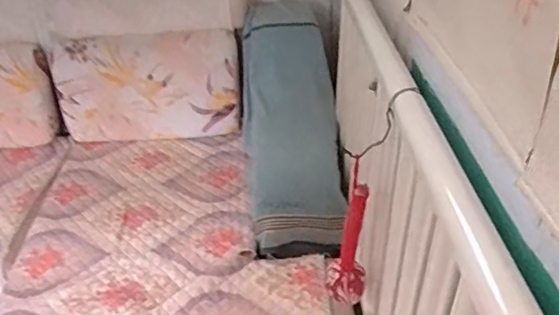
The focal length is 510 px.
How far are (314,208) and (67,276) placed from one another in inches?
23.43

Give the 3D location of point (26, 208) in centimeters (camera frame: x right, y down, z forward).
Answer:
(-68.4, 13.7, 131.6)

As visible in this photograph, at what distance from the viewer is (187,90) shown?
4.857 ft

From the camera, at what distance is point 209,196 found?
142.1 cm

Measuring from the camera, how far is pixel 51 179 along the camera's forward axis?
4.645 ft

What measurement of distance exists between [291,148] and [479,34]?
2.100 feet

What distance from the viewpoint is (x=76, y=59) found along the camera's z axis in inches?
55.51

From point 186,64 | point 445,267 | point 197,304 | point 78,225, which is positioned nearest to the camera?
point 445,267

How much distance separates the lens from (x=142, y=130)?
151.9 centimetres

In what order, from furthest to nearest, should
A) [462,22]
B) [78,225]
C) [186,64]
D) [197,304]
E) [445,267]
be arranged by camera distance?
1. [186,64]
2. [78,225]
3. [197,304]
4. [462,22]
5. [445,267]

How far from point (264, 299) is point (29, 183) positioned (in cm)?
76.2

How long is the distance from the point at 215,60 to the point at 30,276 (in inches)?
29.76

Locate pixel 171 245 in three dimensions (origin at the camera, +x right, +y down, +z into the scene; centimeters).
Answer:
(-26.7, 21.7, 123.2)

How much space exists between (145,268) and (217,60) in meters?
0.63

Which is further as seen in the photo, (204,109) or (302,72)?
(204,109)

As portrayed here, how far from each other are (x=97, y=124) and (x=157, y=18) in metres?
0.44

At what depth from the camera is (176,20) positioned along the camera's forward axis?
171.9cm

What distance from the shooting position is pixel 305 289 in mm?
1118

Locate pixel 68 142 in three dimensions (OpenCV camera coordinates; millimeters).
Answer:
(-657, -45, 1530)

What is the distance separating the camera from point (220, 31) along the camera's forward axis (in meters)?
1.44

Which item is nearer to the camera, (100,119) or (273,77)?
(273,77)

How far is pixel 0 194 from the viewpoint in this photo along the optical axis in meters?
1.34

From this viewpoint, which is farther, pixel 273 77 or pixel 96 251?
pixel 273 77
